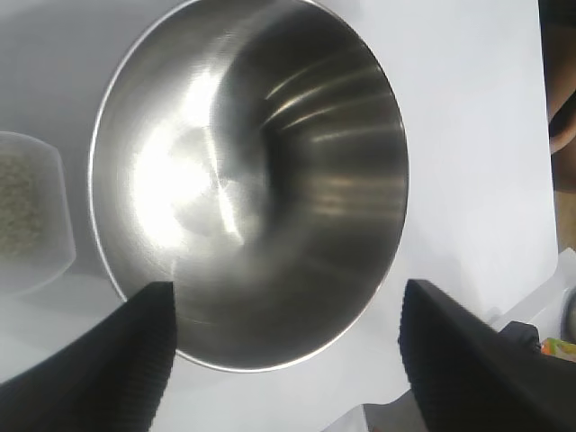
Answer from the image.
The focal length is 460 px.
point 132,415-point 164,413 closer to camera:
point 132,415
viewer distance to point 552,222 (inches):
28
distance from camera to point 157,42 (inches):
10
point 417,329 z-depth (inches):
4
measured depth of point 466,408 (inches):
3
point 90,43 camera depth (inches):
12
